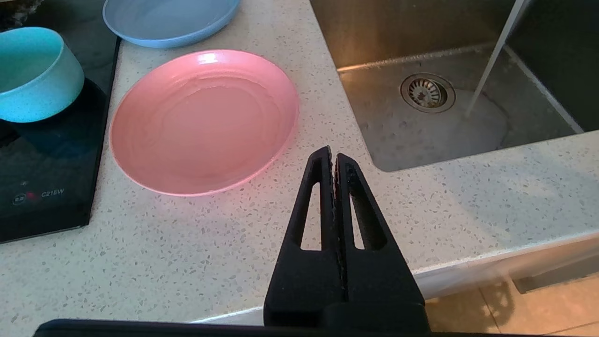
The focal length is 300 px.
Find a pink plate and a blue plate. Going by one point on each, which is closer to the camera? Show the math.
Pink plate: at (205, 120), depth ≈ 36.9 cm
Blue plate: at (169, 20), depth ≈ 47.2 cm
Compare the depths: 36.9 < 47.2
Closer to the camera: pink plate
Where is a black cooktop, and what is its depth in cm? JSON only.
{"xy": [42, 178], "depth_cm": 32.0}
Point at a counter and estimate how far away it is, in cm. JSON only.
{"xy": [187, 252], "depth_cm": 27.6}
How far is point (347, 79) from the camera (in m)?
0.69
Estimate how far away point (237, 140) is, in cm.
34.9
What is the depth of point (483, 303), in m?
0.87
